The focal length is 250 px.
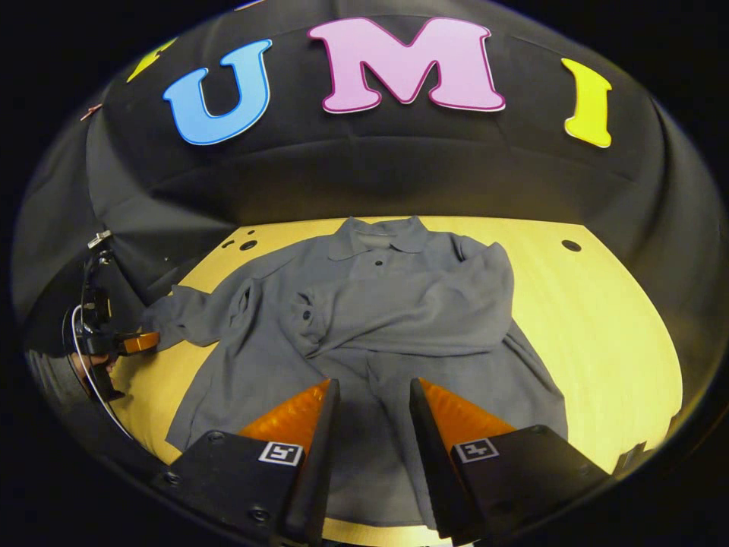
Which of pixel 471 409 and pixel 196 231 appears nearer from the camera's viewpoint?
pixel 471 409

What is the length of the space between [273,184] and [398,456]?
65.8 centimetres

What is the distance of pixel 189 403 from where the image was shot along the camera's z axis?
0.748ft

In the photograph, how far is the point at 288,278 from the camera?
45.5 cm

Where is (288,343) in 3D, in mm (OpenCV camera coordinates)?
(-105, 109, 315)

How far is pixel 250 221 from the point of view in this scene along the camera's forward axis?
68.3cm

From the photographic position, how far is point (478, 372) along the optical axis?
9.44 inches

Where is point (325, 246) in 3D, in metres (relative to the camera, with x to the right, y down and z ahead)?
(-0.088, -0.069, 0.538)

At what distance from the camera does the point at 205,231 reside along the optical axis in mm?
661

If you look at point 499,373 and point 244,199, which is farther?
point 244,199

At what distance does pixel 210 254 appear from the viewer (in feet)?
2.088

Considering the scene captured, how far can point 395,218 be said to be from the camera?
61.4cm

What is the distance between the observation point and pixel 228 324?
357 millimetres

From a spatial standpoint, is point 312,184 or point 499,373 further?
point 312,184

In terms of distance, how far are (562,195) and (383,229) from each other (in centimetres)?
48.9

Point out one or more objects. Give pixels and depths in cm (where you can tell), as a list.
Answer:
- grey polo shirt (366,364): 27.3 cm
- yellow counter (608,326)

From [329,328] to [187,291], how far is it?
307 mm

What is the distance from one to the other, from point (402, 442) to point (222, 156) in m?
0.715
